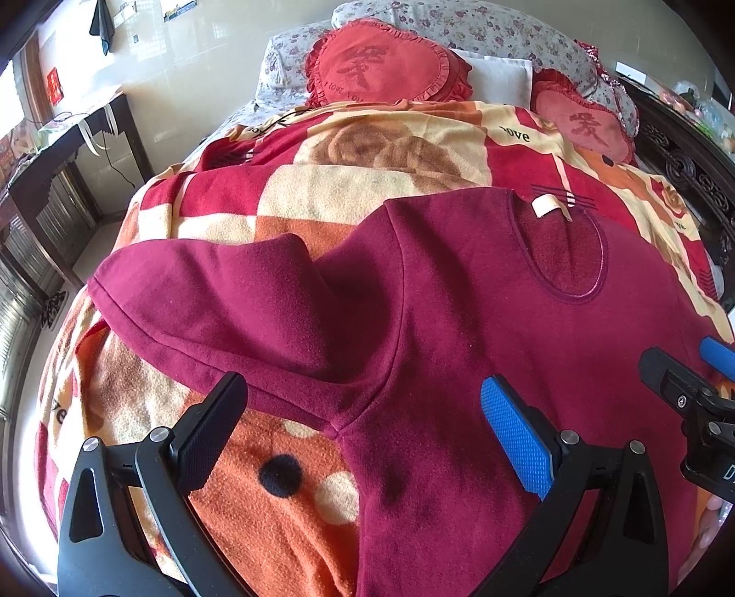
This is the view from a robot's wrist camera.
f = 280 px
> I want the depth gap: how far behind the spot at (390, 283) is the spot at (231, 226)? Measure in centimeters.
4.6
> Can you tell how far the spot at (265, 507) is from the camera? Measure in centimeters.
13.8
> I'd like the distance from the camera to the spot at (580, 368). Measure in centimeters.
16.8
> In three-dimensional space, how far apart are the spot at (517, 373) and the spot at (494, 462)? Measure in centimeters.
6.6
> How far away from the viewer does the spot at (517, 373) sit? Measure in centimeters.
17.4
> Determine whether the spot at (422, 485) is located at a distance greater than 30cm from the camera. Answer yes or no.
No
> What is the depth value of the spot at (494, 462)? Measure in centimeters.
13.8
